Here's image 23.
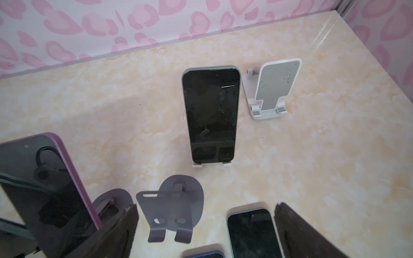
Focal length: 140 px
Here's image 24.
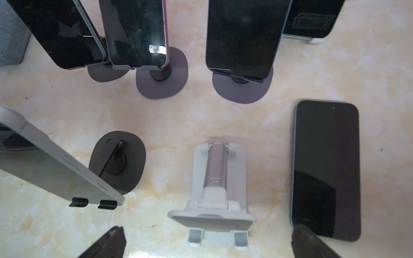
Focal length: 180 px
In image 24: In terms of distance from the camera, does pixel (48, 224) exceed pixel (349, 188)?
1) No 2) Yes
2
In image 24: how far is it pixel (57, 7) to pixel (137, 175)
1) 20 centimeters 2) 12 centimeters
1
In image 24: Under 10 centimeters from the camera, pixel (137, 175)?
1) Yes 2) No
2
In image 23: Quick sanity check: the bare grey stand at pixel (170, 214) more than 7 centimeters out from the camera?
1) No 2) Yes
2
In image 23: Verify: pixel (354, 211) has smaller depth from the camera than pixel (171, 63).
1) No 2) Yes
2
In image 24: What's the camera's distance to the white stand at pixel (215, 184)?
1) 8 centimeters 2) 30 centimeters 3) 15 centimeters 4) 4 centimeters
3
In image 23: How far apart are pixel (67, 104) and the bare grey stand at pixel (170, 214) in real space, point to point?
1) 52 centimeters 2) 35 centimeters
2
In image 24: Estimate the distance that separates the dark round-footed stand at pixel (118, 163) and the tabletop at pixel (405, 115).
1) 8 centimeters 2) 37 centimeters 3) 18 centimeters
2
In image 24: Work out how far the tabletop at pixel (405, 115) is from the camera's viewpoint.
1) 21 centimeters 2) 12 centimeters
1
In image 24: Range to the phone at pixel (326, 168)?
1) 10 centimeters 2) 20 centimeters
2
